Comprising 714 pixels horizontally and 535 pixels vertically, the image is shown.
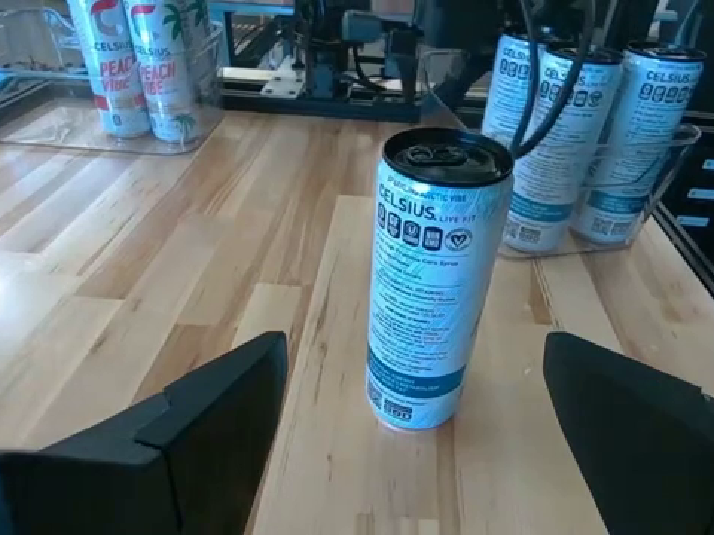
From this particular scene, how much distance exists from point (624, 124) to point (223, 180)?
1.195 ft

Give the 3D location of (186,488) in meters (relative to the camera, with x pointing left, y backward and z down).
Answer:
(0.022, -0.064, 0.029)

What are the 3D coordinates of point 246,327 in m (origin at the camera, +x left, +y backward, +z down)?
(0.075, -0.330, 0.041)

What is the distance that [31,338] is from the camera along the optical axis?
319 millimetres

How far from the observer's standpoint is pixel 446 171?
18.2 cm

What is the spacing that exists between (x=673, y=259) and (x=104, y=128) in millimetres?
602

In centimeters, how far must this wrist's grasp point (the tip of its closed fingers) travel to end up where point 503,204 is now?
10.2

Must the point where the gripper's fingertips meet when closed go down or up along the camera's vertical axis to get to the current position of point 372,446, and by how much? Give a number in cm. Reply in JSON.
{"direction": "down", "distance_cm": 7.7}

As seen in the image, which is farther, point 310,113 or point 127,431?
point 310,113

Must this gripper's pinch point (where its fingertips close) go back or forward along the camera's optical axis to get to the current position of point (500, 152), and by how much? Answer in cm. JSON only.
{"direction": "forward", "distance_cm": 8.7}

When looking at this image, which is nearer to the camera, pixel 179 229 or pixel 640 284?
pixel 640 284

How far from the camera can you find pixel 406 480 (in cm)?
24.5

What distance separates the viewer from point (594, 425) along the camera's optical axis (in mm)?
85

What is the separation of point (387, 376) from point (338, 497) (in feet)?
0.210

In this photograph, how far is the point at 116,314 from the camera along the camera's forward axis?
33.8 centimetres

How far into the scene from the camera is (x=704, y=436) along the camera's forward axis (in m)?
0.060

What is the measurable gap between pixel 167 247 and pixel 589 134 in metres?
0.338

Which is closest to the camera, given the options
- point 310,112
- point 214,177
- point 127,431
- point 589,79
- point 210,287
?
point 127,431

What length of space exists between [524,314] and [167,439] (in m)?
0.321

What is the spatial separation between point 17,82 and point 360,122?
40.6 cm

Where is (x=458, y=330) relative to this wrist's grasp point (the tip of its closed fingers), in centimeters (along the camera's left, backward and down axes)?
(-3.2, -11.2, 0.9)

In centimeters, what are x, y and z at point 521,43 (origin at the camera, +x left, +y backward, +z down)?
(-12.1, -34.9, -16.5)

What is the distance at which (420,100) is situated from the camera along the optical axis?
619mm

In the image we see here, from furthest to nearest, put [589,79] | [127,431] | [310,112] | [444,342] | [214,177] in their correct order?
[310,112], [214,177], [589,79], [444,342], [127,431]

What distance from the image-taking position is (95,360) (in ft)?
1.001

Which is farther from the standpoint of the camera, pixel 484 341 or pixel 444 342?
pixel 484 341

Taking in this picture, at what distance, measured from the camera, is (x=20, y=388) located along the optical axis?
0.941 ft
